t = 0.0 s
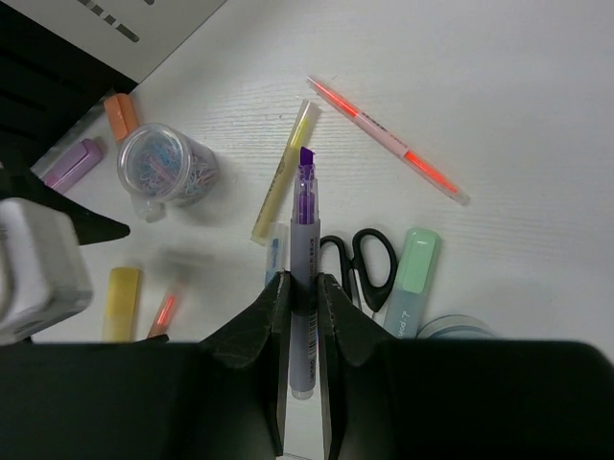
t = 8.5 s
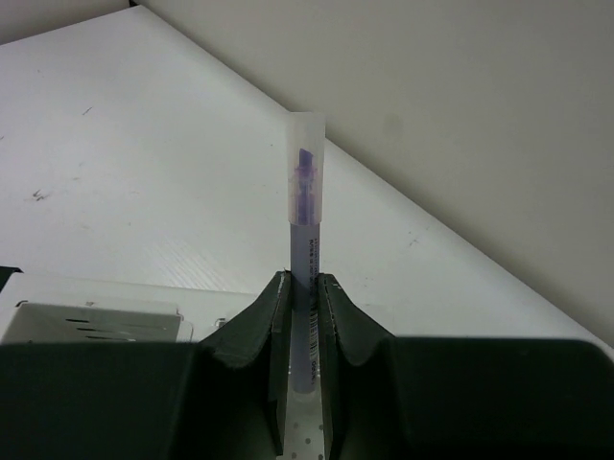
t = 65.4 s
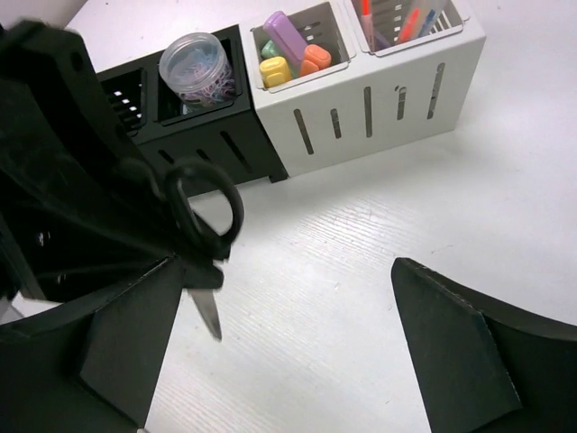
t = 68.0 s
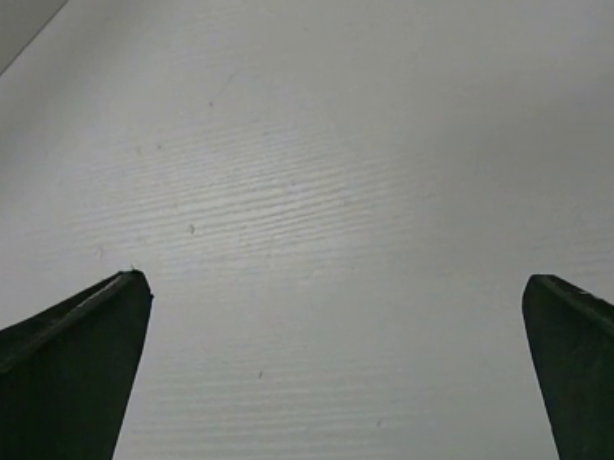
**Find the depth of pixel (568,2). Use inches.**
About 11.5 in

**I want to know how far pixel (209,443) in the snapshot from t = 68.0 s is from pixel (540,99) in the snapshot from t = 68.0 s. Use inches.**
About 8.7 in

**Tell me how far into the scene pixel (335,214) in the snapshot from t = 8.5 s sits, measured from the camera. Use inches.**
About 15.3 in

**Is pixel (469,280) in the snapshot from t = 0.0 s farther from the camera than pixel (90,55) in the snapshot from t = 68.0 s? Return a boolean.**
False

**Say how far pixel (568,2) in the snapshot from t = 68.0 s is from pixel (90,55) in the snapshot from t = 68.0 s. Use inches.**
About 10.3 in

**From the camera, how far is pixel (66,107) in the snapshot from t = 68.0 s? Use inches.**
About 14.3 in

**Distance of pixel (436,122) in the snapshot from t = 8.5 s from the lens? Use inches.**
About 13.6 in

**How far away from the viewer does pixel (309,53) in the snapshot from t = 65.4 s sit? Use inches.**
About 11.4 in

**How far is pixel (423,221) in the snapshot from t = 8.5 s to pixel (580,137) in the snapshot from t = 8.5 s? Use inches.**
About 6.2 in

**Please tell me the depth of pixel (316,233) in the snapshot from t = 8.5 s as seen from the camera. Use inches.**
About 5.3 in

